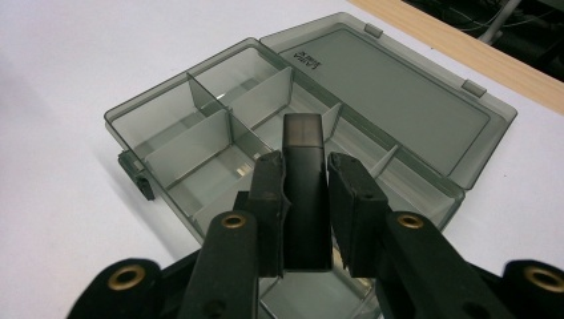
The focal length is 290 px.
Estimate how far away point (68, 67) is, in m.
0.264
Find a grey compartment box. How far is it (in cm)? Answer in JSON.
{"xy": [411, 117], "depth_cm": 25.2}
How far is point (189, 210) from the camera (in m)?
0.197
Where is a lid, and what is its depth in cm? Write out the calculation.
Position in the image: (435, 110)
Opposite edges: (305, 24), (493, 152)
Size in pixels = sqrt((493 - 305)^2 + (152 - 24)^2) = 227 px
Actual size: about 20.7 cm
Distance from the camera = focal length * actual size / size in pixels = 290 * 20.7 / 227 = 26.4 cm
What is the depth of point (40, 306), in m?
0.162
